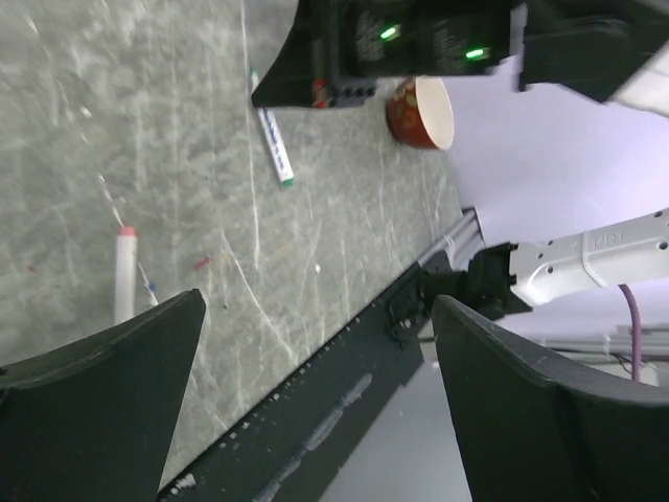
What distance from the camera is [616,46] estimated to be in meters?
0.221

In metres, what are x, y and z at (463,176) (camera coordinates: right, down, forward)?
(0.252, -0.149, 0.788)

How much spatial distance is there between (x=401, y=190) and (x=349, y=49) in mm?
316

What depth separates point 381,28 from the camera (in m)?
0.277

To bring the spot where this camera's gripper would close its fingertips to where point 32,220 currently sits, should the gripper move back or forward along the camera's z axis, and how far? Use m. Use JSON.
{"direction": "forward", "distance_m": 0.091}

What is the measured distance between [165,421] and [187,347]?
0.082ft

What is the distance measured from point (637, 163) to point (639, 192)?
47 mm

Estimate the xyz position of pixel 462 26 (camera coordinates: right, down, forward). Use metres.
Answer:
(0.081, -0.142, 0.254)

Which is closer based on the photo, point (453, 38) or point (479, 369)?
point (479, 369)

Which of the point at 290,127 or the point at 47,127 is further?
the point at 290,127

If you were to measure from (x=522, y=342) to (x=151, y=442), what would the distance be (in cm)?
10.0

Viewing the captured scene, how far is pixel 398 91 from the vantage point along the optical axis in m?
0.552

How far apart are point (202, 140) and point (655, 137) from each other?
652 millimetres

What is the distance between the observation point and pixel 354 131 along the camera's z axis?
0.515 metres

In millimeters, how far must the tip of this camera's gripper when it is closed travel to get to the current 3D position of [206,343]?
201

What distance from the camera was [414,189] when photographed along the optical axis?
624 millimetres

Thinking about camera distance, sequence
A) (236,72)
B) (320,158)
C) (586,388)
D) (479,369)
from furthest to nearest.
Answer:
(320,158), (236,72), (479,369), (586,388)

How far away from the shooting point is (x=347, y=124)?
50.4cm

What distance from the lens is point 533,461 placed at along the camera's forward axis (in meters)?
0.072

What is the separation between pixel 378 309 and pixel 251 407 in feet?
0.695

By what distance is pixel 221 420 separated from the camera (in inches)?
12.67

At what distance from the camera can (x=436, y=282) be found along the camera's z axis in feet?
1.825

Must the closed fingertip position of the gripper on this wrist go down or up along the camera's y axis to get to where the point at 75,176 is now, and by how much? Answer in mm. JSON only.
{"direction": "up", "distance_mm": 68}

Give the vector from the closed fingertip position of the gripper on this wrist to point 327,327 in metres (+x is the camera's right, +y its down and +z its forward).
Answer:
(0.000, 0.060, 0.283)

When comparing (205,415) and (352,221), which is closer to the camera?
(205,415)

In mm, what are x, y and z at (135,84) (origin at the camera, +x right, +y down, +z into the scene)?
(-146, -125, 299)

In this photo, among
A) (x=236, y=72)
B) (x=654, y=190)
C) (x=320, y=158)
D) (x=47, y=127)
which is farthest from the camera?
(x=654, y=190)
